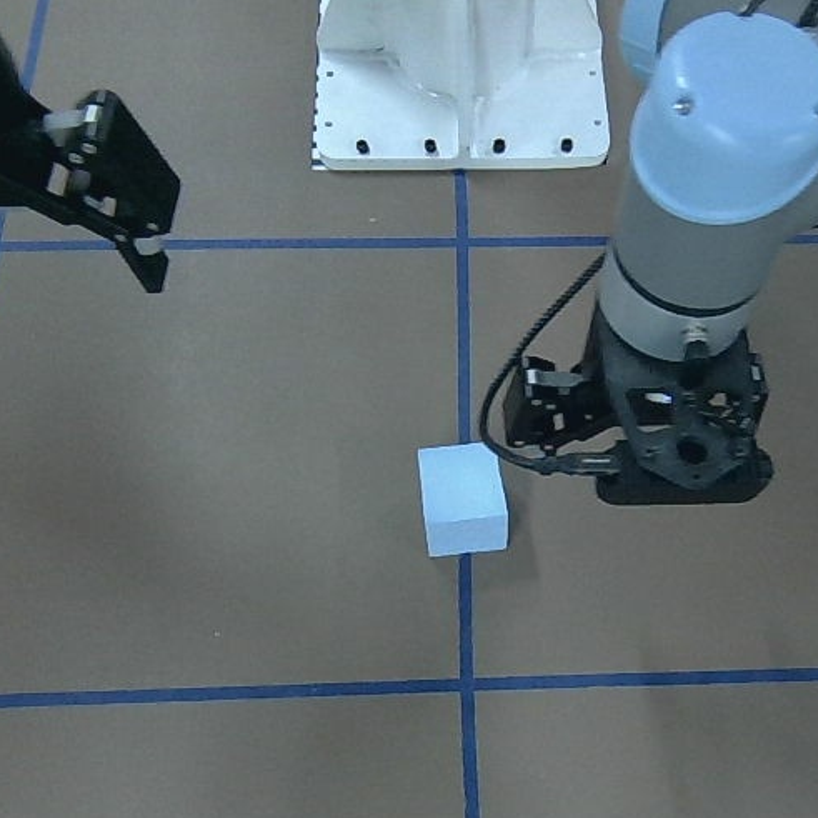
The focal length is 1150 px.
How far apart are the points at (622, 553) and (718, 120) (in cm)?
47.9
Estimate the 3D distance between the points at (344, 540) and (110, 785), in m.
0.239
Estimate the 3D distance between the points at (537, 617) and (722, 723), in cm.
15.5
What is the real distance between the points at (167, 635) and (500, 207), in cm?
46.6
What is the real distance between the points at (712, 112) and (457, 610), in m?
0.490
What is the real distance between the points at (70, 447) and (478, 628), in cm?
35.1
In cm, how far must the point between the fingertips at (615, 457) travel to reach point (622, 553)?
16.0
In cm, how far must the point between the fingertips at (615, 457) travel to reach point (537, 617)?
17.0
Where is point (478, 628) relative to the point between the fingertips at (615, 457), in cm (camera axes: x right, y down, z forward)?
-9.4, 11.8, 11.6
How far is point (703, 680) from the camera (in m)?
0.844
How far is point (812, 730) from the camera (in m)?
0.836
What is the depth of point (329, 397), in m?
0.927
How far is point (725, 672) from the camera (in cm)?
84.9
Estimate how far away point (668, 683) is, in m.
0.842
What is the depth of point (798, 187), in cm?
45.4
